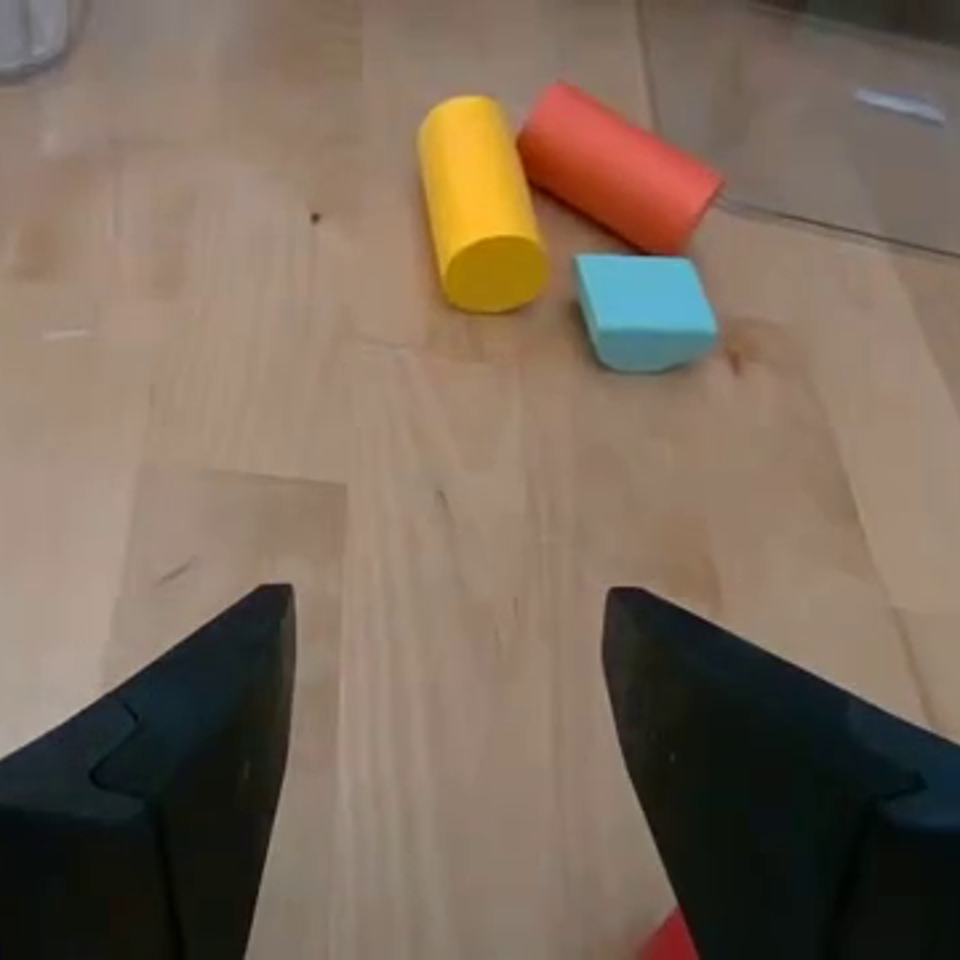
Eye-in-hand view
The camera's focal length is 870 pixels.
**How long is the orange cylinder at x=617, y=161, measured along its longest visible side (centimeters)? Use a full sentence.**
Taking its longest dimension, the orange cylinder at x=617, y=161 measures about 6.1 centimeters.

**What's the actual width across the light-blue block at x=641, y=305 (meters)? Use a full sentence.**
In reality, the light-blue block at x=641, y=305 is 0.037 meters wide.

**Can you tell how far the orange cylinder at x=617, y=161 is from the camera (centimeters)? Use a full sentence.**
Relative to the camera, the orange cylinder at x=617, y=161 sits at a depth of 25.7 centimeters.

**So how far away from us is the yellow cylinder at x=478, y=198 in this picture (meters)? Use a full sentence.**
Seen from the camera, the yellow cylinder at x=478, y=198 lies at a depth of 0.232 meters.

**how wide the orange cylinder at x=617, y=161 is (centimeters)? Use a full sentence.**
For the orange cylinder at x=617, y=161, the width is 3.0 centimeters.

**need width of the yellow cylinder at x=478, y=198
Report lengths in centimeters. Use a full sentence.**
Width-wise, the yellow cylinder at x=478, y=198 comes in at 2.8 centimeters.

